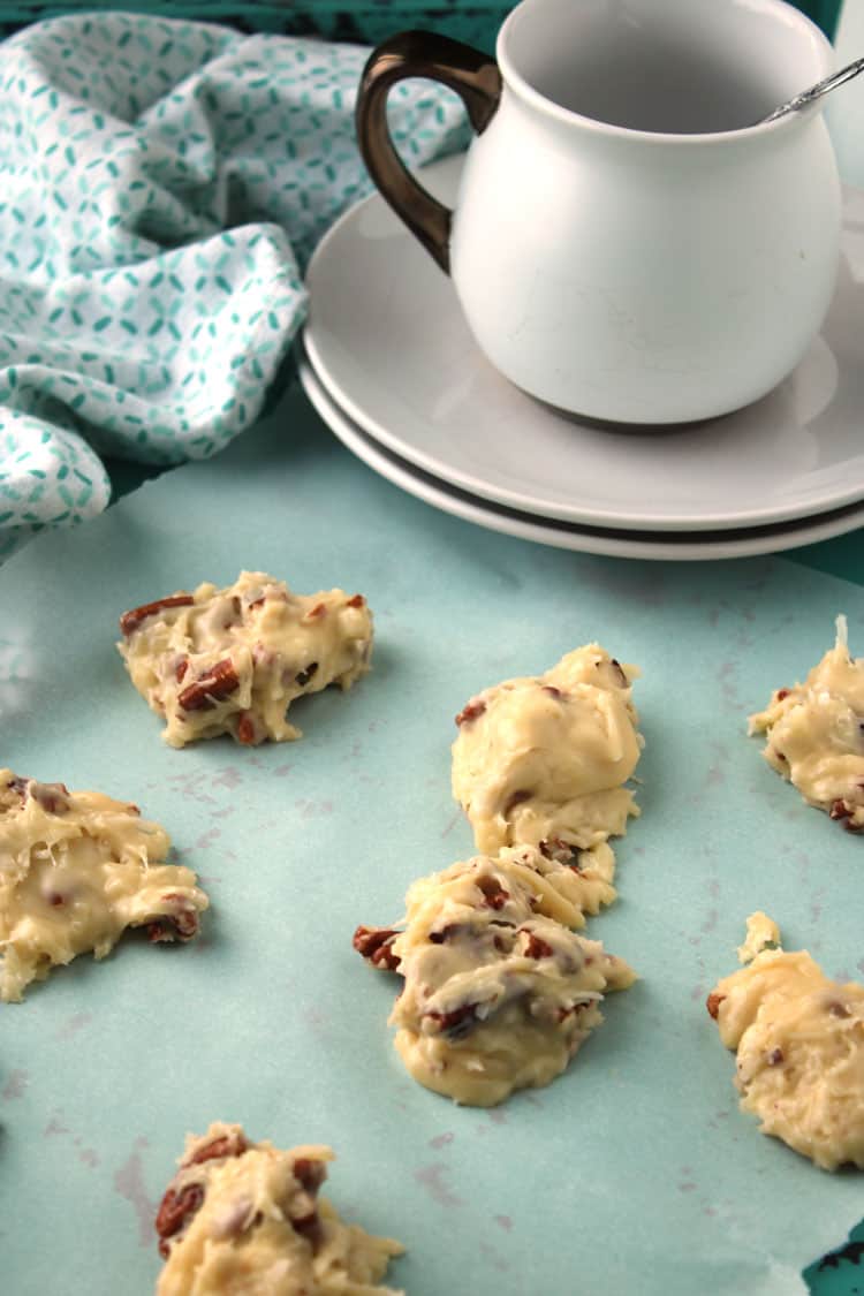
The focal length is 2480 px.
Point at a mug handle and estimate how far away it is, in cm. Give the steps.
Position in the image: (378, 137)
Endpoints: (427, 251), (430, 31)
Apparent size = √((430 - 427)² + (251 - 31)²) = 220 px
Real size ≈ 5.3 cm
Distance = focal length · real size / apparent size = 2480 · 5.3 / 220 = 59.7 cm
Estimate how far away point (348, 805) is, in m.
0.555
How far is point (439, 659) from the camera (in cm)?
58.9
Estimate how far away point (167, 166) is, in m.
0.677
